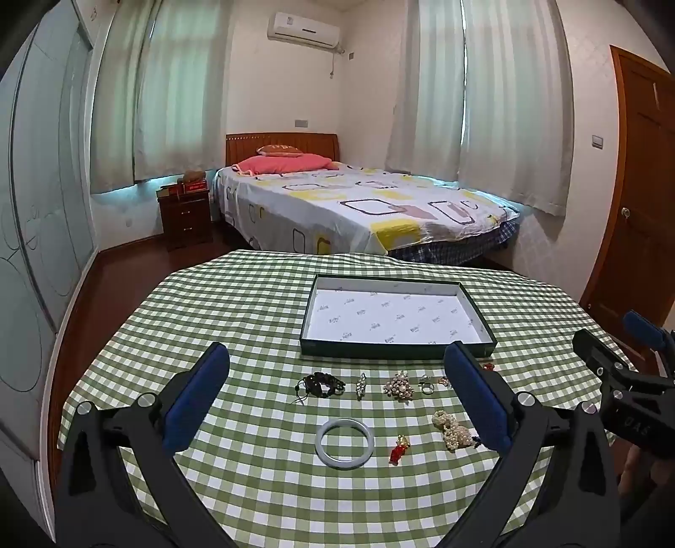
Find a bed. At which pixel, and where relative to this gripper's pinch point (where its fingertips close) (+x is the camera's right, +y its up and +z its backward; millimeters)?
(363, 211), offset (94, 256, -794)

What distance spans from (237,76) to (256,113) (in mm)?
478

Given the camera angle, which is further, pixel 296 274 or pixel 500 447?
pixel 296 274

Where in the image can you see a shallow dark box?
(397, 351)

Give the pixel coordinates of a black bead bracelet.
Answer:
(321, 385)

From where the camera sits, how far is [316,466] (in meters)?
0.229

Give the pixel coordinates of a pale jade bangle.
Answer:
[345,443]

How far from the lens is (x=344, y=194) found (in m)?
1.184

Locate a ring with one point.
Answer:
[427, 386]

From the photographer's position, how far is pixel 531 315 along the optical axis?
0.487 meters

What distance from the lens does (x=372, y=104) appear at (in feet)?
7.598

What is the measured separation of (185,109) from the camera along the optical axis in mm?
1703

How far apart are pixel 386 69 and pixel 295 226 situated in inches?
86.05

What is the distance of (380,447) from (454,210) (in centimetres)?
121.9

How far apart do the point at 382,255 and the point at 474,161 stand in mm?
1455

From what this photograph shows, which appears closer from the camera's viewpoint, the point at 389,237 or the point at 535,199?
the point at 389,237

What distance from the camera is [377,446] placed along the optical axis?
255 mm

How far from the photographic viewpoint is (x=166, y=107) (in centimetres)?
156.2

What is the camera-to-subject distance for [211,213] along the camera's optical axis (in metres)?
2.267

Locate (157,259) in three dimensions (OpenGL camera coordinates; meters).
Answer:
(-1.487, 0.109, -1.777)

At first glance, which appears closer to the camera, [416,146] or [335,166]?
[416,146]

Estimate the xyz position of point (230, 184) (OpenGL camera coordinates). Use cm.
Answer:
(-83.3, 68.4, -182.6)

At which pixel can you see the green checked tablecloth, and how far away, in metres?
(253, 321), 0.456 metres
